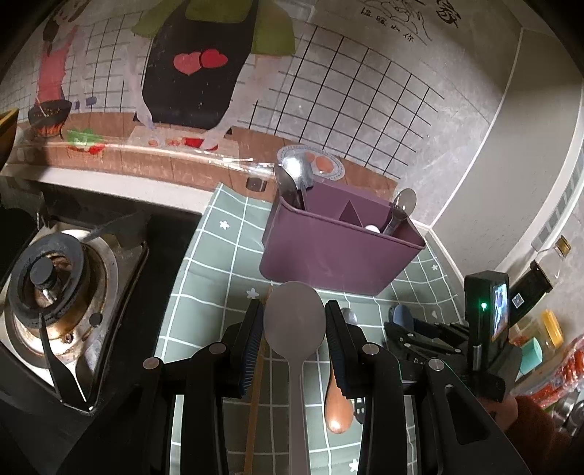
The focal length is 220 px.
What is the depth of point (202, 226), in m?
0.27
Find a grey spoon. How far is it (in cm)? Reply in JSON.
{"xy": [295, 322], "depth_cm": 11.4}
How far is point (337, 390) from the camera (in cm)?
18.3
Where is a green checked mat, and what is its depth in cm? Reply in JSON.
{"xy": [226, 249], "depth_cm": 27.3}
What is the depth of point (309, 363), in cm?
20.3
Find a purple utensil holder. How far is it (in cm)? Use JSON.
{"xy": [339, 251], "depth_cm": 23.7}
